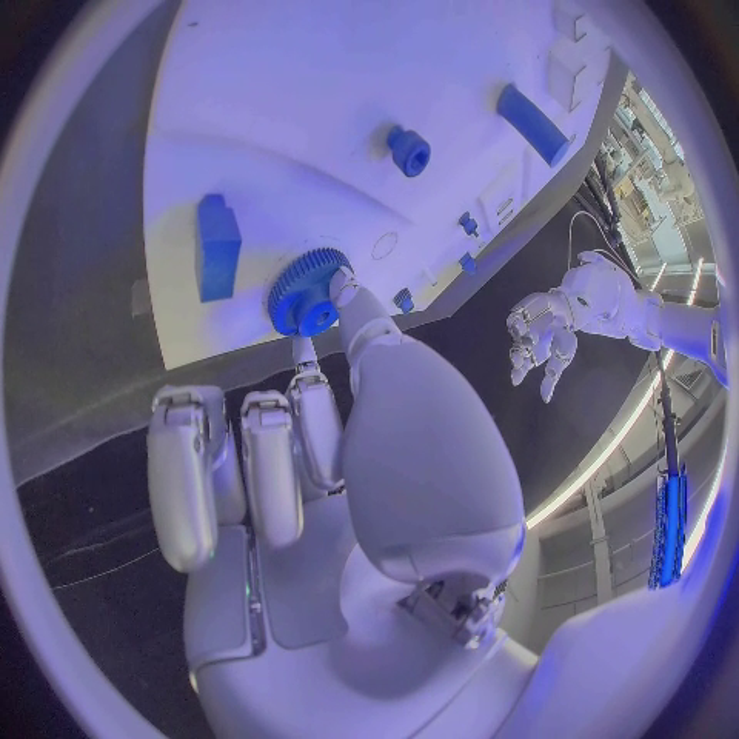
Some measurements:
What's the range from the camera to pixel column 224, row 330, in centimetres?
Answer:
Pixel column 224, row 330 sits about 11.3cm away.
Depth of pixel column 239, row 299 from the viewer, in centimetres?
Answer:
Pixel column 239, row 299 sits about 10.2cm away.
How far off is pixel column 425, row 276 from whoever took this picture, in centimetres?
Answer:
I'd estimate 24.2cm.
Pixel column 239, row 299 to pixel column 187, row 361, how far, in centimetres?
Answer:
Roughly 5.4cm.
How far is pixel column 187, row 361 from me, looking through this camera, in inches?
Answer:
4.2in from the camera.
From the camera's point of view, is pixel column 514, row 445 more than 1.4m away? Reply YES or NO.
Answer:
NO
